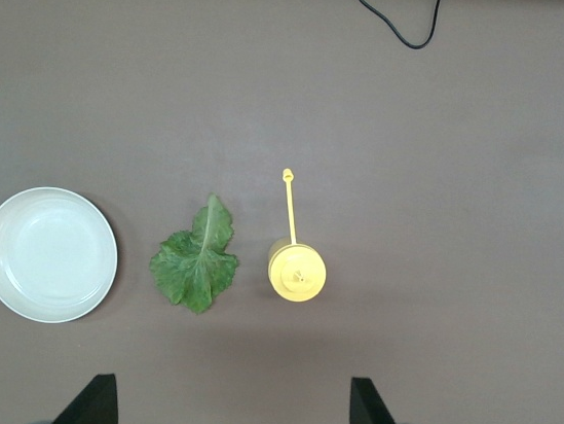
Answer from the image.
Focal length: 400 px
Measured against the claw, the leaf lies left.
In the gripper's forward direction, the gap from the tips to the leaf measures 41.7 cm.
